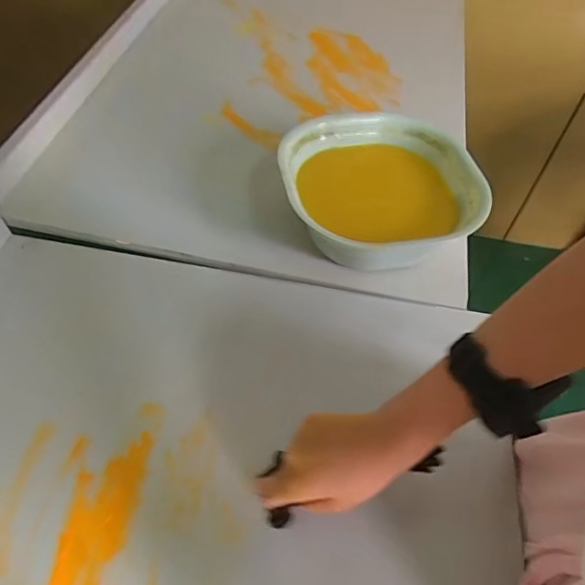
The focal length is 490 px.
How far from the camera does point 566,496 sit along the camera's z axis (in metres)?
0.395

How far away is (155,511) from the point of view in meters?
0.434

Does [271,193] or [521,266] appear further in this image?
[521,266]

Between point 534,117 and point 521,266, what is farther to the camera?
point 521,266

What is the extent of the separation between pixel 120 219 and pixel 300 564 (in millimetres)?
450

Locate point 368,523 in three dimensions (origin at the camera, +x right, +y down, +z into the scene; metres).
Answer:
(0.066, 0.202, 0.430)

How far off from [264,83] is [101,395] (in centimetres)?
59.7

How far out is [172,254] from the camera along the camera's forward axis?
616mm

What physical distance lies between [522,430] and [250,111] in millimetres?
667

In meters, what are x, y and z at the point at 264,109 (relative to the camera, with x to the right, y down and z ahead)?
(-0.047, -0.305, 0.821)

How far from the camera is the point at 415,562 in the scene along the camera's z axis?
41.8 centimetres

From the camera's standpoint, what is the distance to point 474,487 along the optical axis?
43.8 cm

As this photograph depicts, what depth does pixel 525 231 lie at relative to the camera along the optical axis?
167.0 cm

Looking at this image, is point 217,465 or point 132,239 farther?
point 132,239

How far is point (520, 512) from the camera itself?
444mm

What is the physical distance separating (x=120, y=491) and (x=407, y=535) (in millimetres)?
257

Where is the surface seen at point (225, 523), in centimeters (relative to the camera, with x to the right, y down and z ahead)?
(-5.9, 20.3, 43.3)

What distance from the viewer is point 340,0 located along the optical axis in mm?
1288

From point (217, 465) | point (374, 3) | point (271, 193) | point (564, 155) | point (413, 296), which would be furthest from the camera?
point (564, 155)

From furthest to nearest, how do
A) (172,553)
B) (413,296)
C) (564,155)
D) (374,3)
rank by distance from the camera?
(564,155) > (374,3) > (413,296) > (172,553)

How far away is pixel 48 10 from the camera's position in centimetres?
143.7

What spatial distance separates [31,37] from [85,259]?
4.141 feet

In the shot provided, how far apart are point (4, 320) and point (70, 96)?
476mm
